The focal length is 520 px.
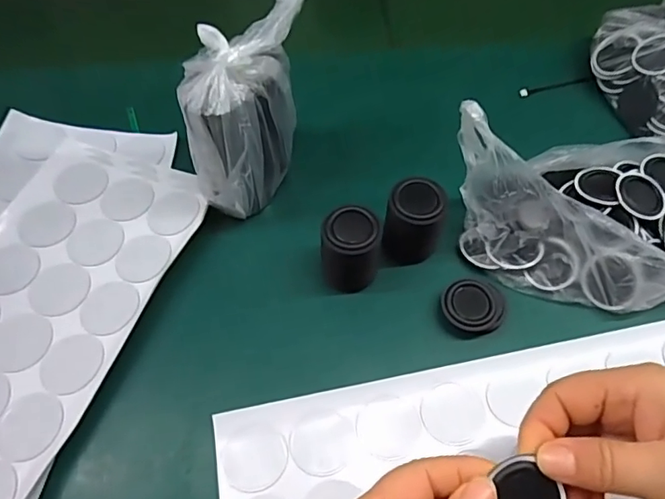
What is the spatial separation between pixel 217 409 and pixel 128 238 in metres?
0.14

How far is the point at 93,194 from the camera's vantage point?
1.332 feet

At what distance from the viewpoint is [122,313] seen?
35.1 cm

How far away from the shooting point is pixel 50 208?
1.308 feet

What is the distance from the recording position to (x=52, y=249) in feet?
1.25

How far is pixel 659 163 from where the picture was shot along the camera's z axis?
0.38 meters

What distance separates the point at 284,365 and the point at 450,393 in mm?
112

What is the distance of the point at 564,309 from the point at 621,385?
0.14 meters

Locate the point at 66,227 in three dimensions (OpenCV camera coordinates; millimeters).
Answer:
(-196, -16, 389)

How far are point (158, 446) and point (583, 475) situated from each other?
23.2 centimetres

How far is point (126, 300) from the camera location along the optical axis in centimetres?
35.5

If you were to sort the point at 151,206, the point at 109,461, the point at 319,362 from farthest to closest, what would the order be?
1. the point at 151,206
2. the point at 319,362
3. the point at 109,461

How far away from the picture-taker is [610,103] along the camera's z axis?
1.481ft

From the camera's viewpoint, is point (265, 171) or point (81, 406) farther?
point (265, 171)

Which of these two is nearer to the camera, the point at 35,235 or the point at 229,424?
the point at 229,424

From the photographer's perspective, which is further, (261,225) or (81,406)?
(261,225)

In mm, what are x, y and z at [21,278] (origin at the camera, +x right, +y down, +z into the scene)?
(-216, 20, 368)

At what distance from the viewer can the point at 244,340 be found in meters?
0.35

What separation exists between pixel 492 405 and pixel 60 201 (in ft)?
1.13

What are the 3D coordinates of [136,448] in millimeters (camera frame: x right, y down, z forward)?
(-116, 118, 312)

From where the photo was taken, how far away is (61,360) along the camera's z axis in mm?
336

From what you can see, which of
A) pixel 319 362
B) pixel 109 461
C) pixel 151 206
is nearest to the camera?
pixel 109 461

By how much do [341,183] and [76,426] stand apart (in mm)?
254
